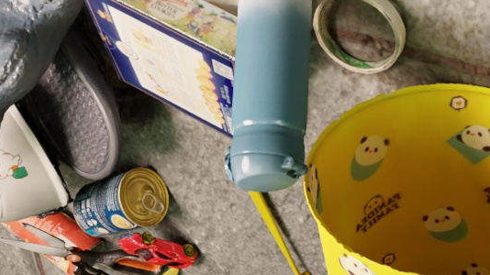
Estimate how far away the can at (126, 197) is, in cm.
108.3
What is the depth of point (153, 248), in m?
1.089
